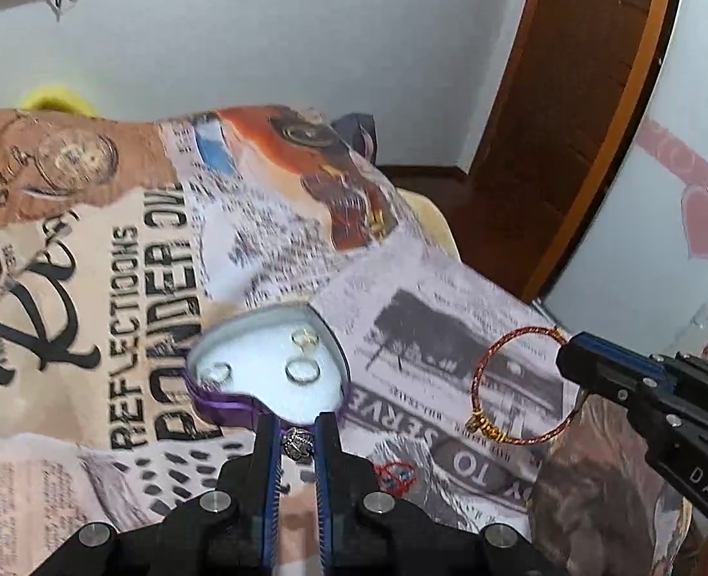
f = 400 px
How far from the camera would you say the spot at (x=74, y=315) is?
a. 38 in b. 77 in c. 9 in d. 19 in
c.
Distance from the spot at (x=112, y=479) to the spot at (x=274, y=76)?
a. 114 in b. 59 in
b.
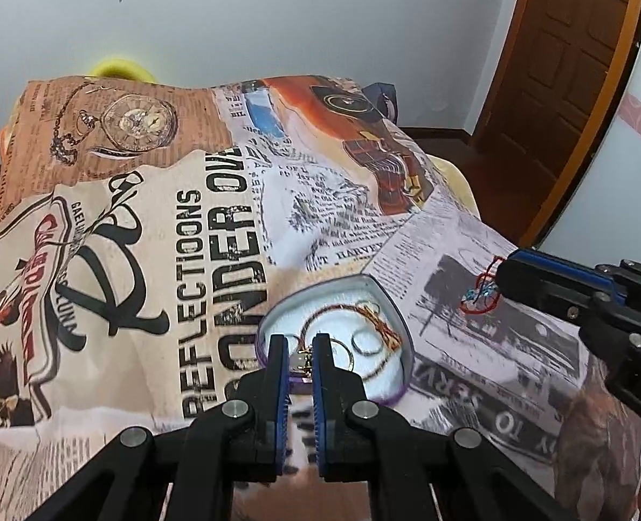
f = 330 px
How far from the camera would you say the spot at (x=334, y=291) is?
a. 15 in b. 9 in
b.
Distance from the spot at (x=286, y=169) to the spot at (x=533, y=111)?
a. 73 in b. 34 in
a.
